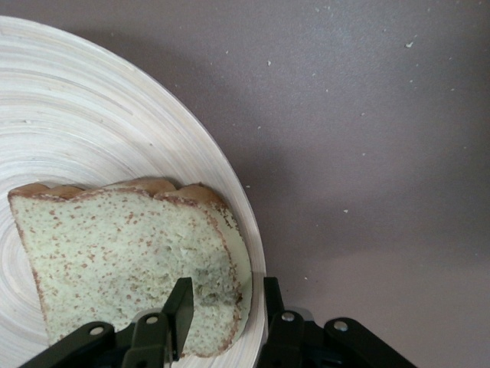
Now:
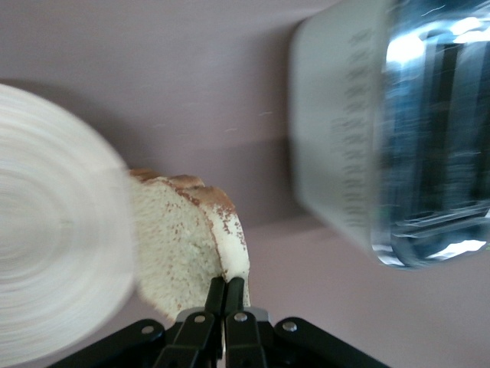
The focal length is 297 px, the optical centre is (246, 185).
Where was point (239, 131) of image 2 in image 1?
[436, 42]
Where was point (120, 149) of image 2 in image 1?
[214, 118]
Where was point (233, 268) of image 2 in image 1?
moved
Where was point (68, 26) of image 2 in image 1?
out of view
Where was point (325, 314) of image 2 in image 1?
out of view
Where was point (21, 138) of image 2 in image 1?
[60, 118]
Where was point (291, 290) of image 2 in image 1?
out of view
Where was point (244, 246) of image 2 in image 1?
moved
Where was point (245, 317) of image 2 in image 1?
on the gripper
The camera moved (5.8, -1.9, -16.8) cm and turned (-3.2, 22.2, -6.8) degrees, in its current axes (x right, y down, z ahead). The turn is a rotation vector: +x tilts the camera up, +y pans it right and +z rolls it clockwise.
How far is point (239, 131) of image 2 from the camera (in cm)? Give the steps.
In image 1: (436, 42)
Lens distortion: small
Without the rotation = (436, 42) rotated by (3.2, -22.2, 6.8) degrees = (317, 59)
Parallax in x = 317 − 239 = 78 px
Pixels from centre = 317 − 246 = 71 px
Depth = (focal length × move right − pixels from centre × move ahead) ÷ parallax = (297 × 5.8 − 71 × (-16.8)) ÷ 78 = (1722.6 − (-1192.8)) ÷ 78 = 2915.4 ÷ 78 = 37.4 cm
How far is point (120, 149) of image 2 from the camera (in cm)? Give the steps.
In image 1: (214, 118)
Lens distortion: small
Without the rotation = (214, 118) rotated by (3.2, -22.2, 6.8) degrees = (96, 79)
Parallax in y = 79 − 149 = -70 px
Pixels from centre = 79 − 185 = -106 px
Depth = (focal length × move down − pixels from centre × move ahead) ÷ parallax = (297 × (-1.9) − (-106) × (-16.8)) ÷ (-70) = (-564.3 − 1780.8) ÷ (-70) = -2345.1 ÷ (-70) = 33.5 cm
